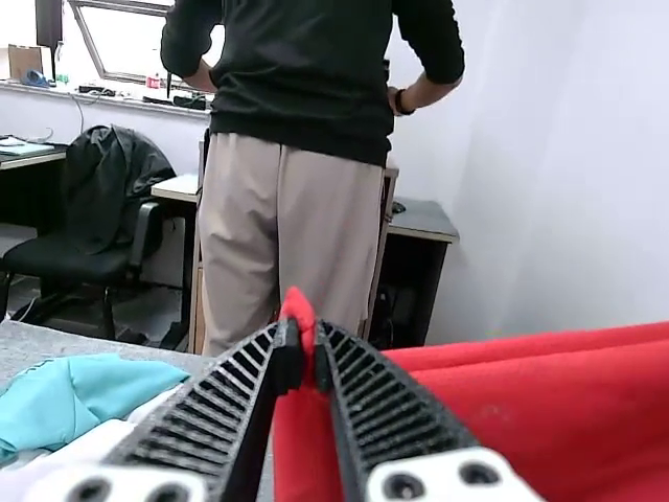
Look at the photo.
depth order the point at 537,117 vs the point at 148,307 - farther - the point at 148,307
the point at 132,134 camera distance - 1.73 m
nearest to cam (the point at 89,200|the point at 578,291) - the point at 578,291
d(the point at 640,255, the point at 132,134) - 1.60 m
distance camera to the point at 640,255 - 0.95 m
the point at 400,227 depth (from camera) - 1.46 m
